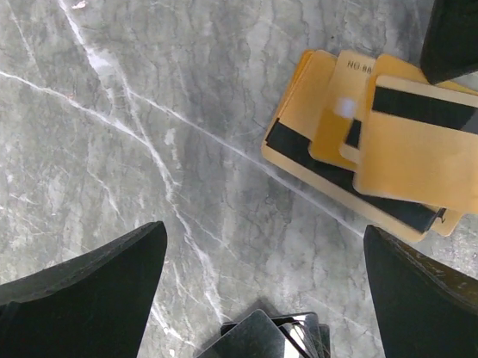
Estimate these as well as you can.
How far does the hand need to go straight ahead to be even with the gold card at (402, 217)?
1.8 cm more.
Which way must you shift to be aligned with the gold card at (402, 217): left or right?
From what I can see, right.
